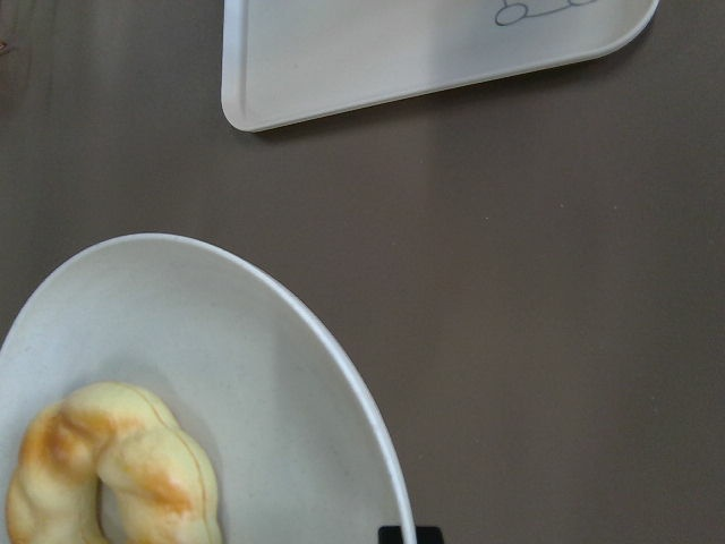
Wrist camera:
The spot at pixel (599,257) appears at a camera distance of 0.28 m.
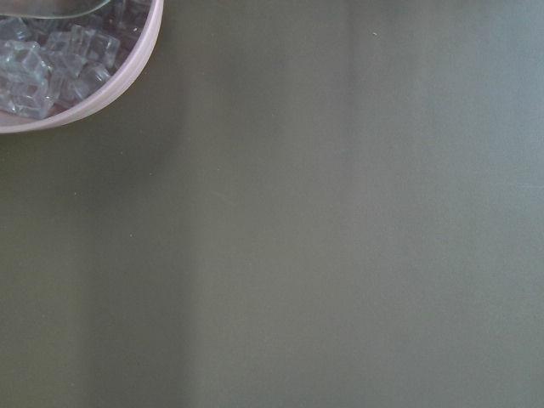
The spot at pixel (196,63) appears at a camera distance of 0.33 m.
